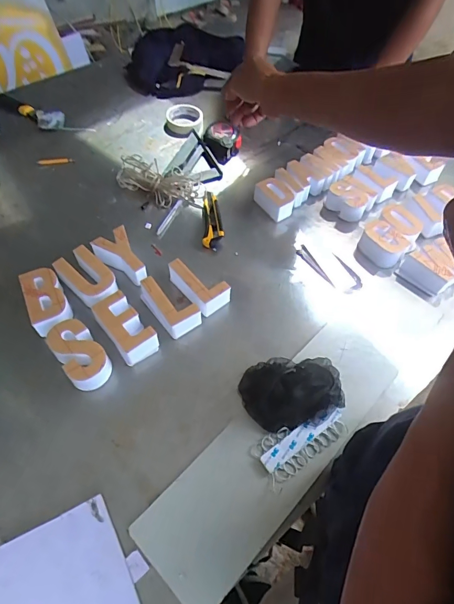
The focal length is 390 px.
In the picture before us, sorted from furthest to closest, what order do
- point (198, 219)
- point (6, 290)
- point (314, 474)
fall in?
point (198, 219) > point (6, 290) > point (314, 474)

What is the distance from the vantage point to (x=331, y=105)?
0.492m

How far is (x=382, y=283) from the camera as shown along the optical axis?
0.747 metres

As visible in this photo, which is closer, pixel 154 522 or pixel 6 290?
pixel 154 522

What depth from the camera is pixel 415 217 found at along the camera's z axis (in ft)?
2.559

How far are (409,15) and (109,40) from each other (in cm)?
188.3

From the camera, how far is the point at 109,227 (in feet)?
2.546

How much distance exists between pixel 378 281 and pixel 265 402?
0.353m

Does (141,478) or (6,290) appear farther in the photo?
(6,290)

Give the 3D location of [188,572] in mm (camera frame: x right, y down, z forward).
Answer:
(-48, 337, 486)

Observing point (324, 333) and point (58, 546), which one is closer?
point (58, 546)

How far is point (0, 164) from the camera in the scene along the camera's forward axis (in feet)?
2.818

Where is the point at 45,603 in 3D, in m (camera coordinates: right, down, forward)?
(-0.214, 0.355, 0.460)

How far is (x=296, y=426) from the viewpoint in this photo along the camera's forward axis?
57.5cm

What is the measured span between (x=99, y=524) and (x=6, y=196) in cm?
68.0

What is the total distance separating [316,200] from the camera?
34.31 inches

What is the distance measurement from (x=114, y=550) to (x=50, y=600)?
8.3 centimetres

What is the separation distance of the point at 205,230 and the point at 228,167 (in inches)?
8.47

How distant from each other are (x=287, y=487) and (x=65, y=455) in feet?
1.034

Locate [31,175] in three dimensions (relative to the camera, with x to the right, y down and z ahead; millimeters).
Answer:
(-429, -279, 859)

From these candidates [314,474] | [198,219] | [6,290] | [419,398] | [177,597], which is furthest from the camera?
[198,219]

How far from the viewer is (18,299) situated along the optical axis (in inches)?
27.27

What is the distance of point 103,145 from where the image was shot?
0.926 meters
